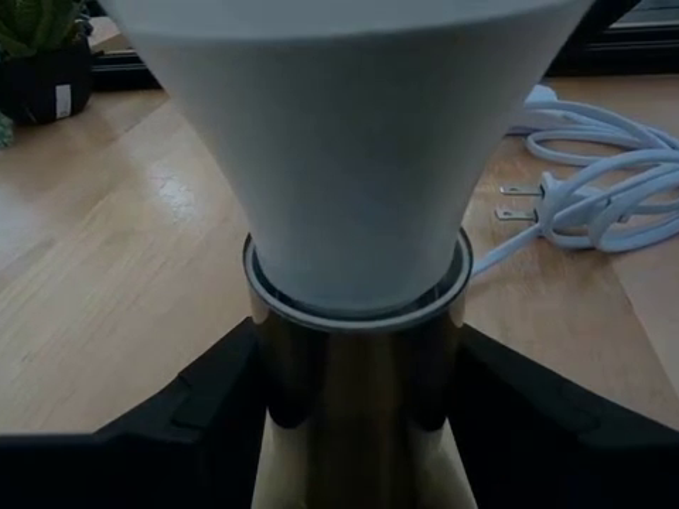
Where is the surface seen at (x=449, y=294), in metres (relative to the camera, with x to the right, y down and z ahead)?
(0.017, 0.006, 0.072)

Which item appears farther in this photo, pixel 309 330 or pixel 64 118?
pixel 64 118

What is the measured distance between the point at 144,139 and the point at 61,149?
63mm

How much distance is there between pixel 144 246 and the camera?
0.22 metres

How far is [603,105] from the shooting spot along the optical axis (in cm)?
32.6

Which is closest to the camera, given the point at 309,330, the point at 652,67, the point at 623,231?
the point at 309,330

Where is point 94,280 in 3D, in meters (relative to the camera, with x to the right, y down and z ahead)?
(-0.111, 0.012, 0.199)

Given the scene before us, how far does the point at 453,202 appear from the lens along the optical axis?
6.2 centimetres

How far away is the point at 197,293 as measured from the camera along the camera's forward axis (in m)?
0.19

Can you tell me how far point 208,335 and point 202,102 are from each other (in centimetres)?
13.0

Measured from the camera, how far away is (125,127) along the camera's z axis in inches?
13.89

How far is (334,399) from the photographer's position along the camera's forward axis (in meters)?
0.08

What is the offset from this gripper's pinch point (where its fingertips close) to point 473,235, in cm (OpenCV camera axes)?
(5.7, -2.9, 10.2)

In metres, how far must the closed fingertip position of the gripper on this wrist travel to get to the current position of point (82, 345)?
0.12

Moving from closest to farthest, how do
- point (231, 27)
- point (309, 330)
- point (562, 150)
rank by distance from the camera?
point (231, 27)
point (309, 330)
point (562, 150)

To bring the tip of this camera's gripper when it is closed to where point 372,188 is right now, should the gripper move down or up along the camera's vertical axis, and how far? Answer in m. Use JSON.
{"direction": "up", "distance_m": 0.028}

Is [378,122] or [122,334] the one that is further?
[122,334]

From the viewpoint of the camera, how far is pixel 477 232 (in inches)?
8.35

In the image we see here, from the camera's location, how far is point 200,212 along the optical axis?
0.24 meters

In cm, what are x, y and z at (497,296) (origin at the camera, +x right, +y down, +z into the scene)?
(6.0, 1.6, 17.9)

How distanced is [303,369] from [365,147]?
0.134ft

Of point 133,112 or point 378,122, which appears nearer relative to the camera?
point 378,122

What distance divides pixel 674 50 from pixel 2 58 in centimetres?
51.3

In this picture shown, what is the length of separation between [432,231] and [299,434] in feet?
0.16

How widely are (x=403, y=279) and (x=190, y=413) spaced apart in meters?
0.04

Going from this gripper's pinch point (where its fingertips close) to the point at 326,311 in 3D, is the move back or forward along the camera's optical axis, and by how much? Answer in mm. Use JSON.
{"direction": "back", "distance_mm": 39}

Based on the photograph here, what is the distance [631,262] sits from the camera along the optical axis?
7.50 inches
